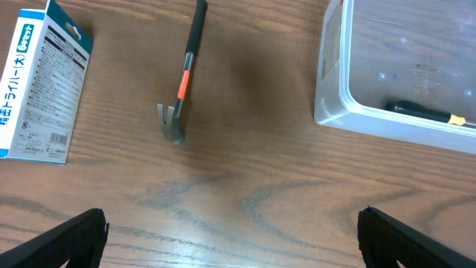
### The black-and-yellow screwdriver at (405, 107) left of gripper?
no

### State which way the box at (43, 75) must move sideways for it to be horizontally centred in the photo.
right

### I need the gripper to get away from the box at (43, 75). In the image, should it go down or up?
down

